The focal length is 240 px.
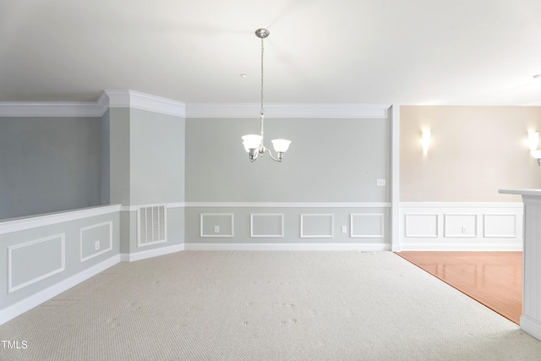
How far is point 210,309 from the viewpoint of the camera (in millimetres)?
2291

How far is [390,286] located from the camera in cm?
283

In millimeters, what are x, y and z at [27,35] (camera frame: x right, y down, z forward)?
(-2213, -1324, 2203)

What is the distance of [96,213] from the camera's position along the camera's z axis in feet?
10.5

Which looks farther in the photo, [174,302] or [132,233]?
[132,233]

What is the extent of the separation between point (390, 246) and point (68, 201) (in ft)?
18.5

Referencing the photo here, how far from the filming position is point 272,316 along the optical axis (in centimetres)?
218

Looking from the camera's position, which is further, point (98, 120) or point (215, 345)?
point (98, 120)

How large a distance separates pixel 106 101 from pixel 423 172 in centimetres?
538

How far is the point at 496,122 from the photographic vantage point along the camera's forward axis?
13.9ft

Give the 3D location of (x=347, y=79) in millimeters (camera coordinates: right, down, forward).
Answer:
(1012, -1330, 3199)

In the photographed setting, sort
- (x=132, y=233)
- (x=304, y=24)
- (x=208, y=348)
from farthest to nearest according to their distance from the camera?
(x=132, y=233) > (x=304, y=24) > (x=208, y=348)

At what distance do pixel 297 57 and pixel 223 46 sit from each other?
2.56 ft

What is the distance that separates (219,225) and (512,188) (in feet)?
16.8

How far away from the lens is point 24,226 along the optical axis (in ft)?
7.49

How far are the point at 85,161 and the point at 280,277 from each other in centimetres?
380

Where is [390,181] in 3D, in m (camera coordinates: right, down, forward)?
(2.12, 0.01, 4.25)

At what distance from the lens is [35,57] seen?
2594 mm

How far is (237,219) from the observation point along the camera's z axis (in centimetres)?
426

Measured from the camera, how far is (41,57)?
8.52 ft

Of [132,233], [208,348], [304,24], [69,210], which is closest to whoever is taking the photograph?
[208,348]

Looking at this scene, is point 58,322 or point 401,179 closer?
point 58,322

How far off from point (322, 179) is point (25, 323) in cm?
395
